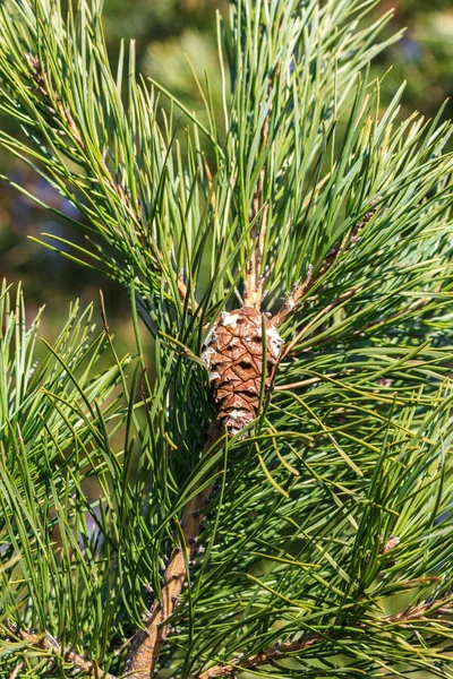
Operator: How far does the pine twig near x=170, y=586 lie from the point of view of this shot (inches)?
Robot: 18.1
Operator: Give the depth of the brown branch near x=259, y=240 relative to the camera. Answer in inches.
Robot: 20.0
Operator: How far does the pine cone near x=239, y=364 lie from the point of view of this shot (inches)?
Robot: 18.0
Operator: Say how far the pine cone near x=239, y=364 is from the pine twig near x=170, y=586. Answer in inches.
Robot: 3.4
